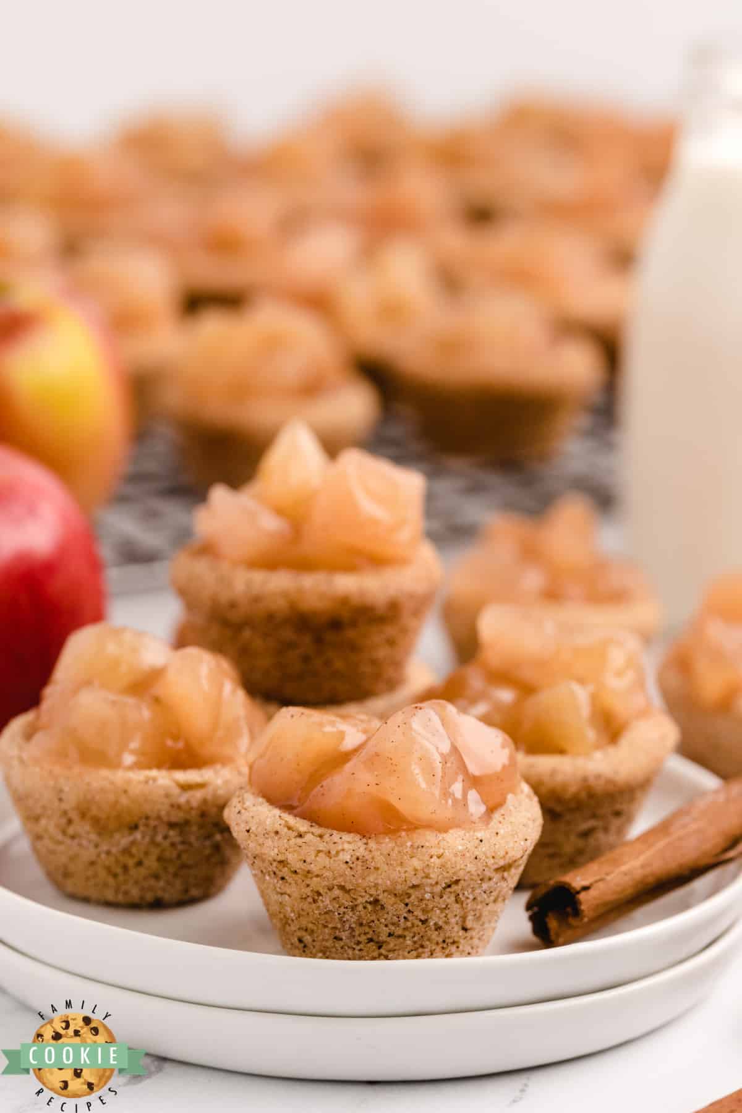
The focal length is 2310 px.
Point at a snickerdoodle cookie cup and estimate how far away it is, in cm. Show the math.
Position in the image: (385, 833)
Edges: (229, 826), (537, 835)
Size in pixels = sqrt((537 - 229)^2 + (835 - 826)^2) = 308 px
True size: about 5.0 cm
Depth = focal length * true size / size in pixels = 2310 * 5.0 / 308 = 37.5 cm
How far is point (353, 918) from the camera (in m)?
0.376
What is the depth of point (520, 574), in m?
0.542
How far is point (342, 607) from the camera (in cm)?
44.8
